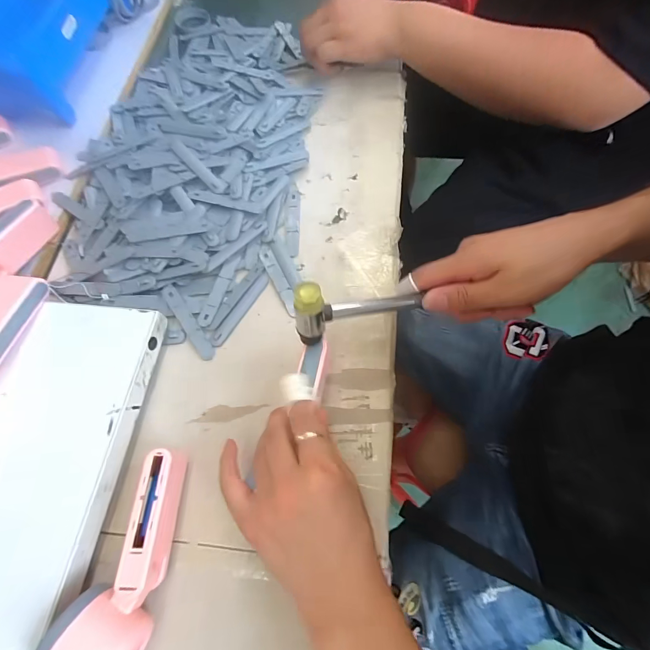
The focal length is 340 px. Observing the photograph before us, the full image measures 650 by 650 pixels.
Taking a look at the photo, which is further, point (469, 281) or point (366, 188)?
point (366, 188)

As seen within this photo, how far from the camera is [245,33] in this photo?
0.56 m

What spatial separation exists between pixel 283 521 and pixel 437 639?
0.34 meters

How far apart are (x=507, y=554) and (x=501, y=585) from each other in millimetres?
33

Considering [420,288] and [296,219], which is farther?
[296,219]

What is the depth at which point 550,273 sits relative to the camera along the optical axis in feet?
0.83

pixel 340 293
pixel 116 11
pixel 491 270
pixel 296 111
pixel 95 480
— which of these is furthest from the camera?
pixel 116 11

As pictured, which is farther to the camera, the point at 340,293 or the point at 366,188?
the point at 366,188

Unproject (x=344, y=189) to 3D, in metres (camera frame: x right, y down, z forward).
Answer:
(0.025, -0.174, 0.439)

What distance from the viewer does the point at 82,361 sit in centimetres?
33.8

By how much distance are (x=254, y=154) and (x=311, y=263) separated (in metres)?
0.17

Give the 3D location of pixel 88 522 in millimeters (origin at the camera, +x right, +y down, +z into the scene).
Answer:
(-194, 162, 282)

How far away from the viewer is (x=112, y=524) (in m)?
0.30

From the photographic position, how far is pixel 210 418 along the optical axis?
0.34 metres

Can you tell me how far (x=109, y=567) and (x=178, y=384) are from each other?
0.16 meters

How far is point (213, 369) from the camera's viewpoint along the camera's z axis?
359 mm

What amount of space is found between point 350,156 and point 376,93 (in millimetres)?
128

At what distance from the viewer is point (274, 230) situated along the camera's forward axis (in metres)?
0.41

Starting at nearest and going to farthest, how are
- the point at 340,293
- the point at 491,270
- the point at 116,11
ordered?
the point at 491,270, the point at 340,293, the point at 116,11

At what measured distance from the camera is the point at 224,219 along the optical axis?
1.347ft

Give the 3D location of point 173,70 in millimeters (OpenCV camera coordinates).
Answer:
(-236, -394, 537)

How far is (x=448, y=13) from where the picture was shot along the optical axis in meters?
0.43

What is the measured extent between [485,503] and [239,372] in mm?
334
